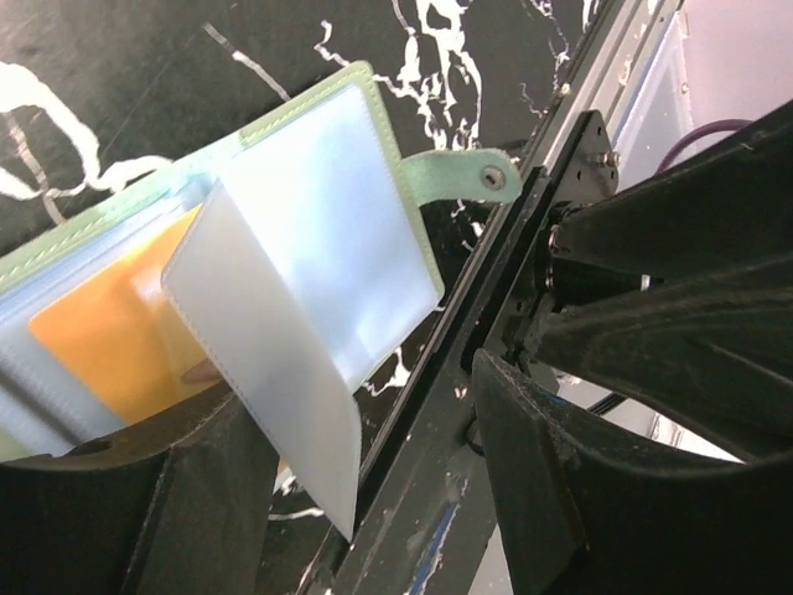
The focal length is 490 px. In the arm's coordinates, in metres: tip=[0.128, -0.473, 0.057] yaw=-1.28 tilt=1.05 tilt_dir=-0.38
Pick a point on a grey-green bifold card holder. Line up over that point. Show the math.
Grey-green bifold card holder: at (301, 275)
Where the gripper would land: (326, 347)
Error right in the image ≈ -0.010 m
Error up in the image ≈ 0.025 m
Image right, in the arm's axes = (cos(yaw), sin(yaw)) = (cos(-1.28), sin(-1.28)) = (0.287, -0.958)
Image up, in the arm's axes = (-sin(yaw), cos(yaw)) = (0.958, 0.287)
Move = error right × image right + error up × image up = -0.010 × (0.287, -0.958) + 0.025 × (0.958, 0.287) = (0.021, 0.017) m
Goal = tip + move = (0.128, -0.473) + (0.021, 0.017) = (0.149, -0.456) m
Distance to move = √(0.021² + 0.017²) = 0.027 m
Lined up to begin with (within 0.02 m)? 0.027 ≥ 0.02, so no
